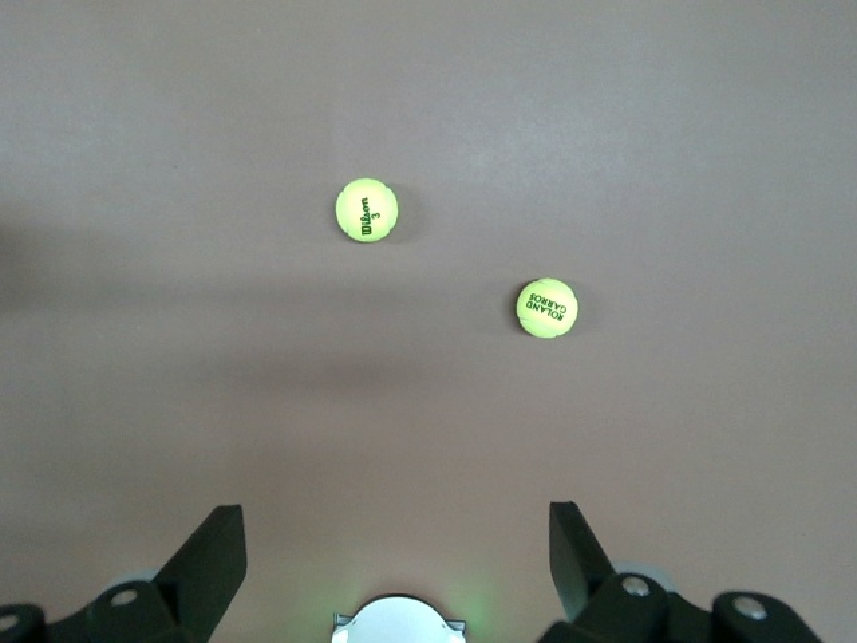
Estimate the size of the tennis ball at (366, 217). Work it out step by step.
True span ≈ 6.7 cm
Edges: (366, 178), (366, 241)
Apparent span = 241 − 178 = 63 px
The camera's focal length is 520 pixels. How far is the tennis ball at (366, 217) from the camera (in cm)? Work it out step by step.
Distance = focal length × true span / apparent span = 520 × 6.7 / 63 = 55.3 cm
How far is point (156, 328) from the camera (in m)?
0.642
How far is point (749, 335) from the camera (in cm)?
63.1
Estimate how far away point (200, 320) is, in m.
0.639
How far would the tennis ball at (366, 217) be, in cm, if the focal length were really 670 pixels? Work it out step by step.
Distance = focal length × true span / apparent span = 670 × 6.7 / 63 = 71.3 cm
